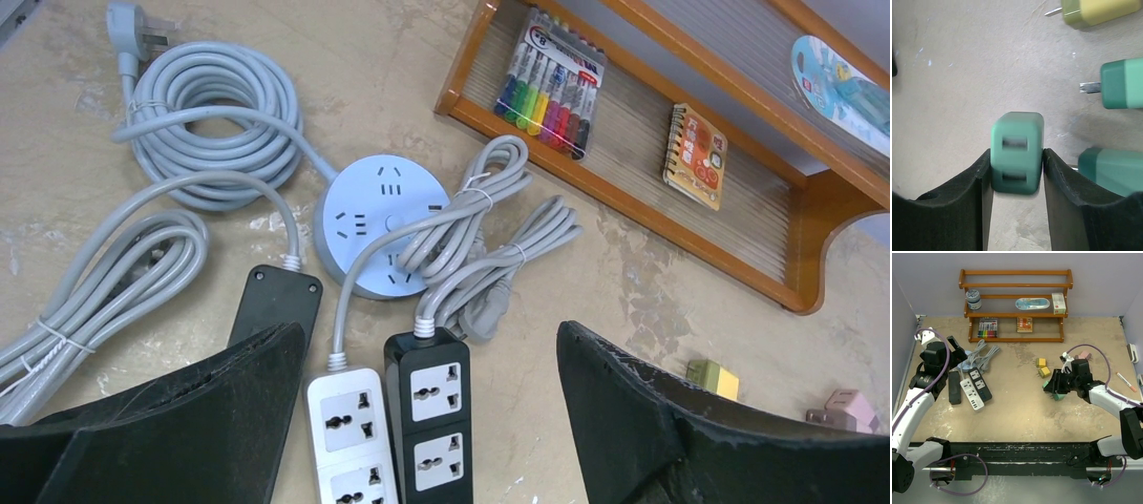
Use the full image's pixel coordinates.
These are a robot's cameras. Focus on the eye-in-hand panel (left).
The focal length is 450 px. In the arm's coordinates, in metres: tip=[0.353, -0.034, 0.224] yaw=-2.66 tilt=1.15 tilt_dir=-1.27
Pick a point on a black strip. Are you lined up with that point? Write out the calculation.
Black strip: pixel (436, 414)
Spot straight below the gripper: (339, 361)
Gap right in the image ≈ 0.057 m
Gap up in the image ≈ -0.034 m
Image right, in the arm's axes = (cos(yaw), sin(yaw)) = (cos(-2.66), sin(-2.66)) = (-0.886, -0.463)
Image up, in the arm's axes = (-sin(yaw), cos(yaw)) = (0.463, -0.886)
Move = gap right × image right + gap up × image up = 0.057 × (-0.886, -0.463) + (-0.034) × (0.463, -0.886) = (-0.066, 0.004) m
New position = tip + move = (0.353, -0.034) + (-0.066, 0.004) = (0.287, -0.030) m
Length of the move = √((-0.066)² + 0.004²) = 0.066 m
Lined up (within 0.02 m)? 0.066 ≥ 0.02, so no
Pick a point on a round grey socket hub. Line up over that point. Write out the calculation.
Round grey socket hub: pixel (383, 219)
Spot straight below the gripper: (339, 361)
Gap right in the image ≈ 0.023 m
Gap up in the image ≈ 0.102 m
Image right, in the arm's axes = (cos(yaw), sin(yaw)) = (cos(-2.66), sin(-2.66)) = (-0.886, -0.463)
Image up, in the arm's axes = (-sin(yaw), cos(yaw)) = (0.463, -0.886)
Move = gap right × image right + gap up × image up = 0.023 × (-0.886, -0.463) + 0.102 × (0.463, -0.886) = (0.027, -0.101) m
New position = tip + move = (0.353, -0.034) + (0.027, -0.101) = (0.380, -0.135) m
Length of the move = √(0.027² + (-0.101)²) = 0.105 m
Lined up already (within 0.02 m)? 0.105 ≥ 0.02, so no
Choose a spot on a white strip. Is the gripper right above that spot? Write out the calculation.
White strip: pixel (348, 435)
Spot straight below the gripper: (339, 361)
Gap right in the image ≈ 0.008 m
Gap up in the image ≈ -0.048 m
Image right, in the arm's axes = (cos(yaw), sin(yaw)) = (cos(-2.66), sin(-2.66)) = (-0.886, -0.463)
Image up, in the arm's axes = (-sin(yaw), cos(yaw)) = (0.463, -0.886)
Move = gap right × image right + gap up × image up = 0.008 × (-0.886, -0.463) + (-0.048) × (0.463, -0.886) = (-0.029, 0.039) m
New position = tip + move = (0.353, -0.034) + (-0.029, 0.039) = (0.324, 0.005) m
Length of the move = √((-0.029)² + 0.039²) = 0.049 m
Lined up (within 0.02 m)? 0.049 ≥ 0.02, so no
